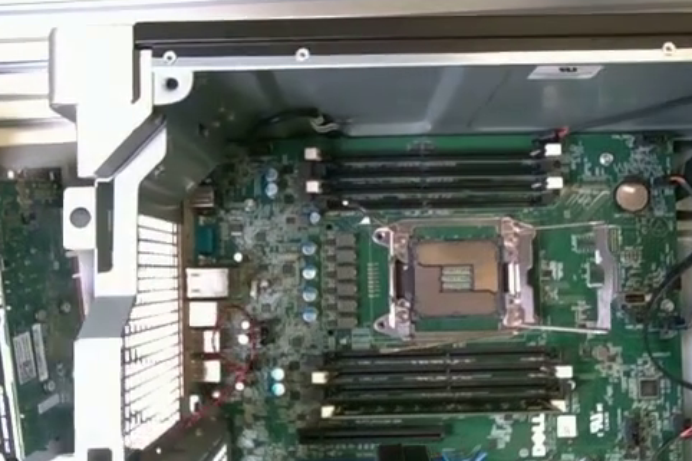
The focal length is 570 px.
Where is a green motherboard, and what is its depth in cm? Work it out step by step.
Position in the image: (437, 292)
Endpoints: (216, 343), (640, 338)
Size in pixels = sqrt((640 - 216)^2 + (343 - 338)^2) = 424 px
Real size ≈ 26.6 cm
Distance from the camera = focal length * real size / size in pixels = 570 * 26.6 / 424 = 35.8 cm
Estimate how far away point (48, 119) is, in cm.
37.9
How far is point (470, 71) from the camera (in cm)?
24.3
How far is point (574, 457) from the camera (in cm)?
35.2
